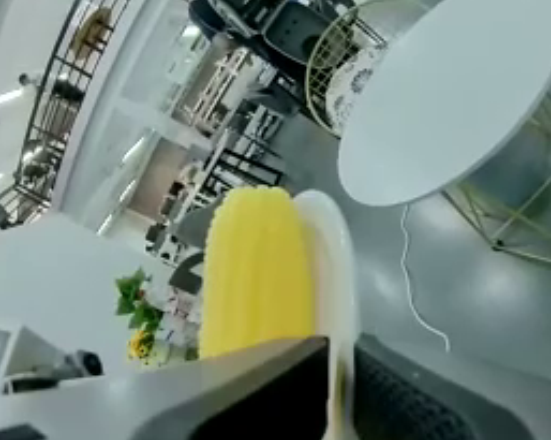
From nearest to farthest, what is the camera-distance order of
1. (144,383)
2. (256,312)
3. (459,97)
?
(144,383), (256,312), (459,97)

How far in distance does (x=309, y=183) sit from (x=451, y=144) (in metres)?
2.471

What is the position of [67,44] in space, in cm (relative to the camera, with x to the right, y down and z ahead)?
(-333.9, -257.8, 435.1)

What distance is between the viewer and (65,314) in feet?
9.157

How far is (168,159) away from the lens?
5407mm

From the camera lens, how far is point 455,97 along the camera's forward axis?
399 mm

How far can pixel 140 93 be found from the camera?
477.0cm

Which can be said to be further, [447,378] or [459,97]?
[459,97]

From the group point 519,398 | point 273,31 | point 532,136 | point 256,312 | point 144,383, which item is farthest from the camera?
point 273,31

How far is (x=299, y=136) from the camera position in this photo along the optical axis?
3727 millimetres

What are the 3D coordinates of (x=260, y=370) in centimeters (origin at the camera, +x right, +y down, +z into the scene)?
(-0.5, 4.1, 8.6)

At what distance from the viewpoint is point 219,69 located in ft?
15.164

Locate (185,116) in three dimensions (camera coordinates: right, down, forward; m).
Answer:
(-1.476, -1.611, 5.070)

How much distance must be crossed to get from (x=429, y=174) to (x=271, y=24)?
1.559m

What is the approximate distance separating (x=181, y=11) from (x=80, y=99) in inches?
84.97

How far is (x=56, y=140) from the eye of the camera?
16.785 feet

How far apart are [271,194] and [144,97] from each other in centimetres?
543.8

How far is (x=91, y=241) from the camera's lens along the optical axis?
369.1 centimetres

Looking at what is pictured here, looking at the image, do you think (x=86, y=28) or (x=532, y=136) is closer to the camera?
(x=532, y=136)

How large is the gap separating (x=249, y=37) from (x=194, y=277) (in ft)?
5.314

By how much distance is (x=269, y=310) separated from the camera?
0.132 meters

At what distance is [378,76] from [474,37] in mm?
284

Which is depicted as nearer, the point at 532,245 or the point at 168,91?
the point at 532,245
